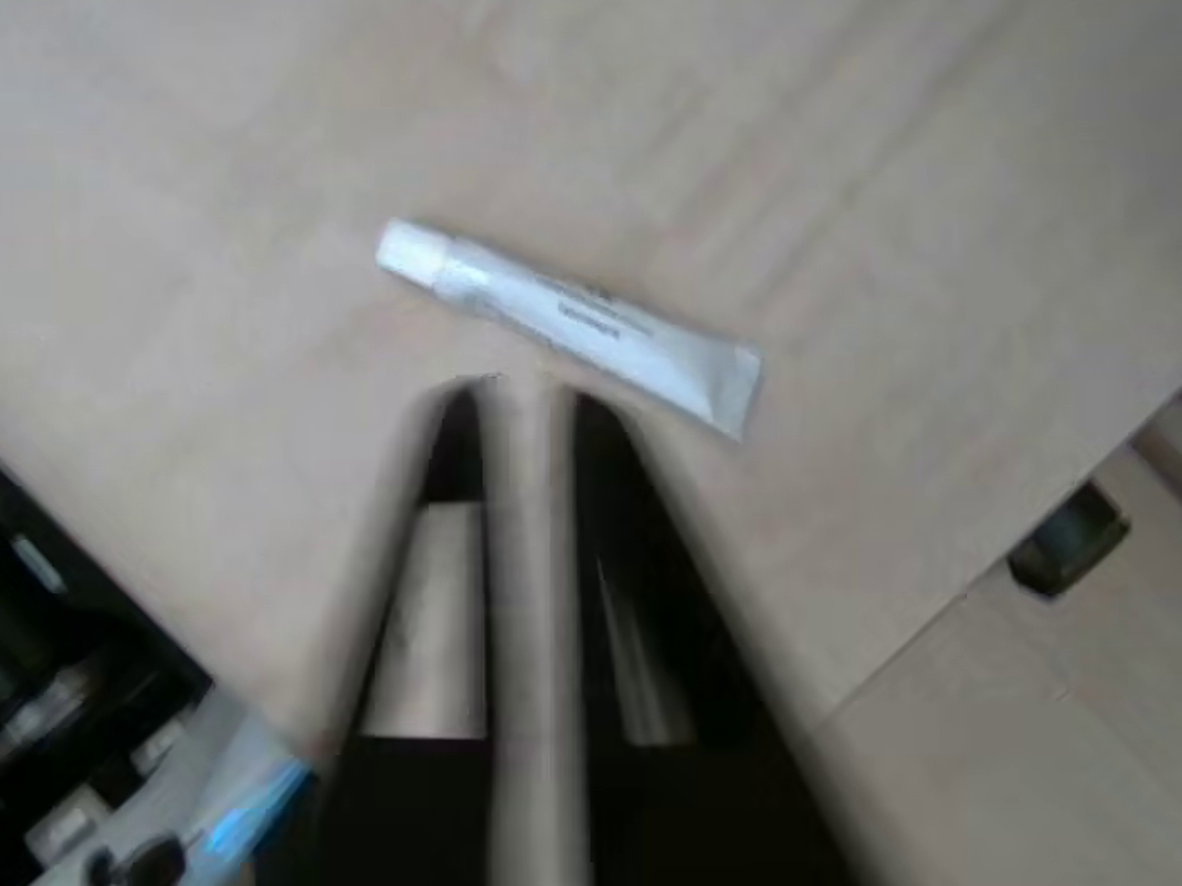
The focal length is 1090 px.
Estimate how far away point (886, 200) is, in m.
0.204
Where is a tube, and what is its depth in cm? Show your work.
Position in the image: (574, 323)
Edge pixels: (389, 223), (754, 399)
Span in pixels = √((754 − 389)² + (399 − 223)²) = 405 px
Real span ≈ 7.7 cm
Depth = focal length × real span / span in pixels = 1090 × 7.7 / 405 = 20.7 cm
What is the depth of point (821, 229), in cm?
20.5
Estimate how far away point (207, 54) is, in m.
0.206
